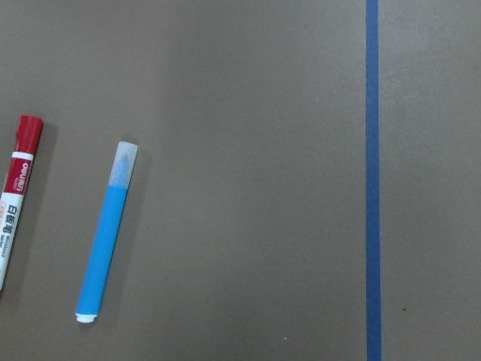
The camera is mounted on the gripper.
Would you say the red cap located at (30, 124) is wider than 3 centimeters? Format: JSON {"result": false}
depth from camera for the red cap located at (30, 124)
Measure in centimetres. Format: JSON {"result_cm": 35.4}
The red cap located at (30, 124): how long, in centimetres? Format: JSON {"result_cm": 3.0}
